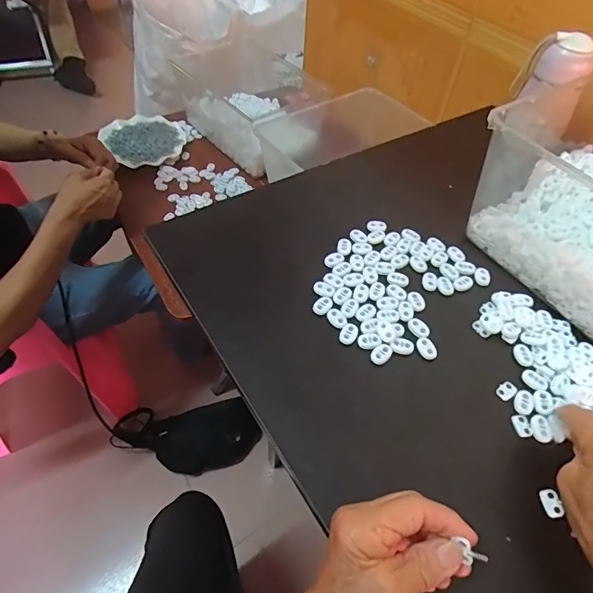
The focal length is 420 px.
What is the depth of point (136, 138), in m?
0.901
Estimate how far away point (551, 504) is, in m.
0.318
